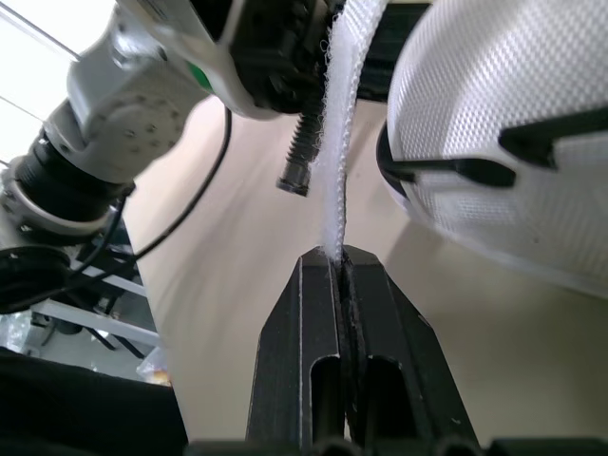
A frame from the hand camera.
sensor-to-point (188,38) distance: 12 centimetres
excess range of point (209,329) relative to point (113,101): 4 centimetres
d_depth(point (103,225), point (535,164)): 17 centimetres
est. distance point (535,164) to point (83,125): 20 centimetres
